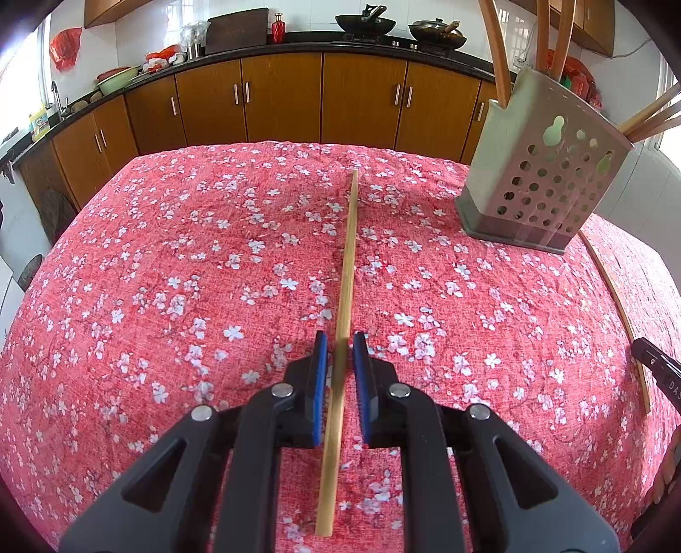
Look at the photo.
Operator: In three-dimensional space, how far apart are the spot at 263,107 and the spot at 246,389?
Robot: ~49.6 in
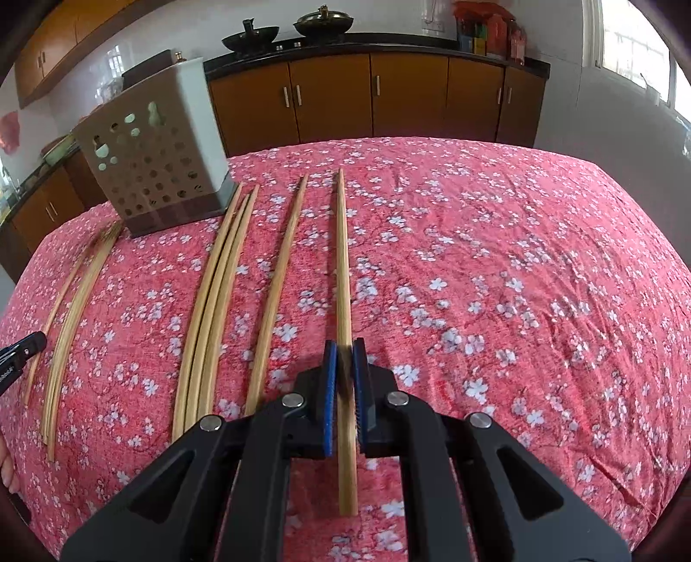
Operator: In three-dimensional space, how far apart are the spot at 238,397 and the spot at 136,215?
Robot: ~8.1 in
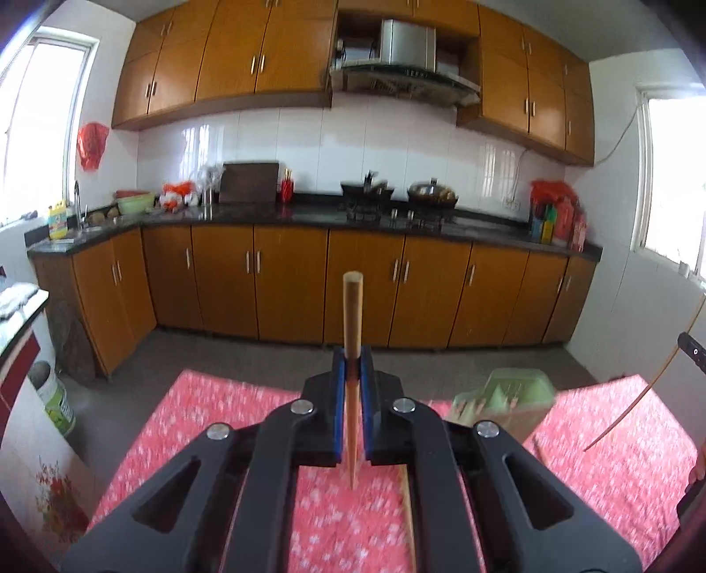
Operator: In three-dimensional space, how far apart are the spot at 221,366 and the spot at 511,228?
Robot: ~82.8 in
